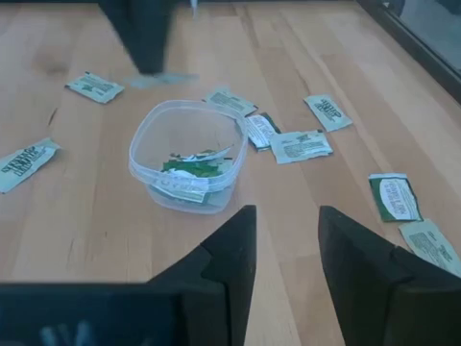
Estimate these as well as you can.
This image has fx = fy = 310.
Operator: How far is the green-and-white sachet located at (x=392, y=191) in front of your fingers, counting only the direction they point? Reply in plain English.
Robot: The green-and-white sachet located at (x=392, y=191) lies ahead of the gripper tips, along the gripper axis, by 16.8 cm.
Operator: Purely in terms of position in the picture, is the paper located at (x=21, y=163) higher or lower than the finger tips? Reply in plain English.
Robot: In the picture, the paper located at (x=21, y=163) appears higher than the finger tips.
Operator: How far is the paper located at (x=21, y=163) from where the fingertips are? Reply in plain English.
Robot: The distance separating the paper located at (x=21, y=163) from the fingertips is 28.3 cm.
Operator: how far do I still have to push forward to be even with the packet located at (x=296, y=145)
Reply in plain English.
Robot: The forward offset of the packet located at (x=296, y=145) from the gripper's fingertips along the gripper's axis is 21.0 cm.
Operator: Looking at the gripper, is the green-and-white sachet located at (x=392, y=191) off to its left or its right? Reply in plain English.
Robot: With respect to the fingers, the green-and-white sachet located at (x=392, y=191) is located on the right.
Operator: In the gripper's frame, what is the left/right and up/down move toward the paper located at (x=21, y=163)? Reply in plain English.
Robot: In the gripper frame, pointing the fingers straight at the paper located at (x=21, y=163) calls for a shift of 22.7 cm left and 3.4 cm down.
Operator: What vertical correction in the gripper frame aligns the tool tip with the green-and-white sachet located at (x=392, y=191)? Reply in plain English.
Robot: For the arm to point straight at the green-and-white sachet located at (x=392, y=191), its up/down shift in gripper coordinates is 6.3 cm down.
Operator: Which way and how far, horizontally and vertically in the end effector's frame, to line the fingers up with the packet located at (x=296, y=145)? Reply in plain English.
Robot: The alignment correction needed for the packet located at (x=296, y=145) in the tool frame is 2.5 cm right and 3.0 cm down.
